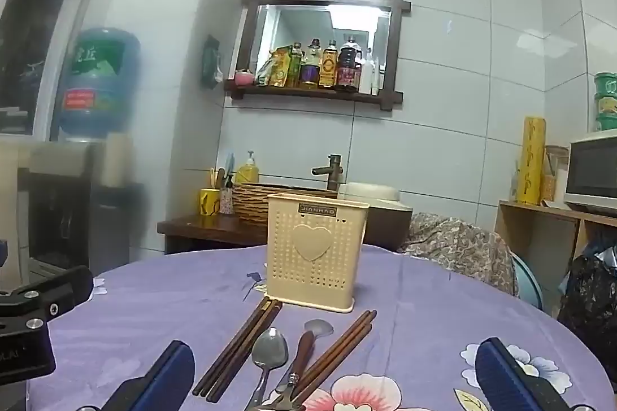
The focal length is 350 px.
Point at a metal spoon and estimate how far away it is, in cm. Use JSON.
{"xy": [269, 350], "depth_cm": 33.5}
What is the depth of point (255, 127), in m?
1.461
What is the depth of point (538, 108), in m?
1.345
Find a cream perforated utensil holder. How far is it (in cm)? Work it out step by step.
Pixel: (313, 235)
Edges: (268, 244), (358, 258)
Apparent span = sqrt((358 - 268)**2 + (258 - 244)**2) = 91 px
Actual span ~ 13.1 cm
Distance = focal length * actual span / apparent span = 350 * 13.1 / 91 = 50.4 cm
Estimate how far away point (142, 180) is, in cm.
111.4
